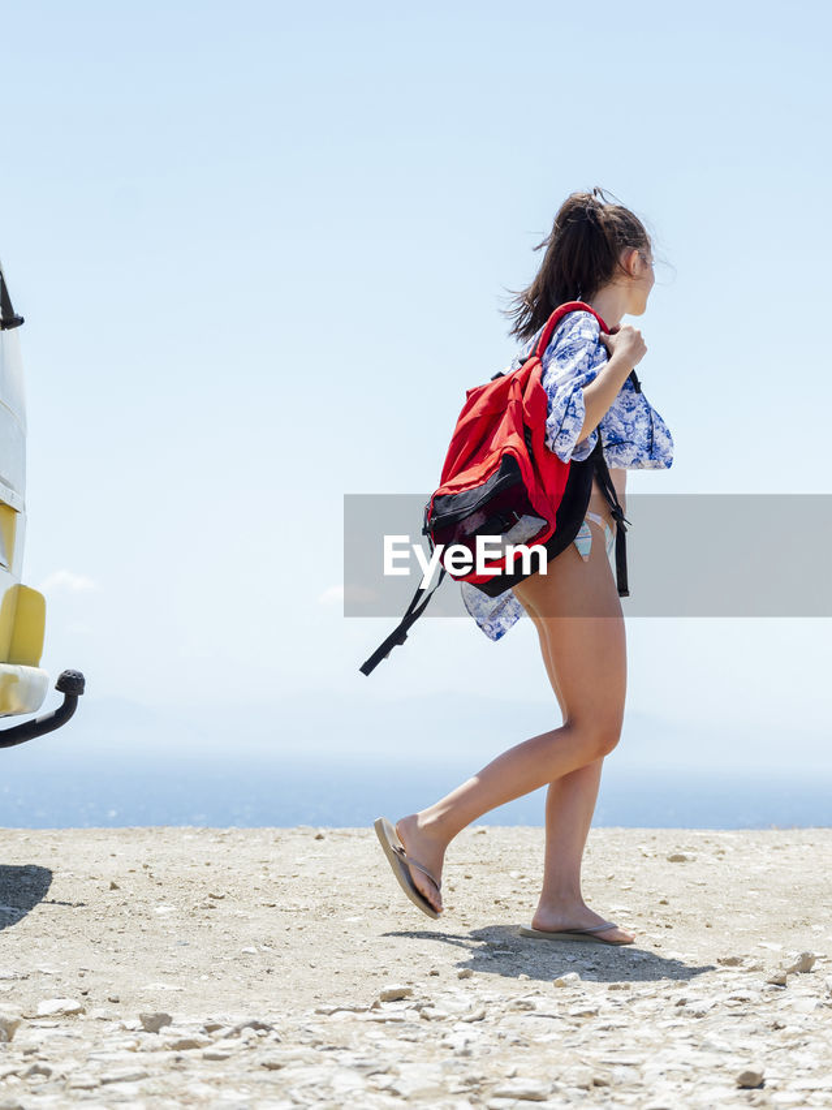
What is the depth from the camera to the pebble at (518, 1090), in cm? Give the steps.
Edge pixels: (495, 1087), (551, 1092)
Real size across the line of sight ≈ 9.3 cm
Apparent size = √((551 - 495)² + (1092 - 1087)²) = 56 px
Focal length ≈ 1300 px
Distance from the camera = focal length · real size / apparent size = 1300 · 9.3 / 56 = 215.9 cm
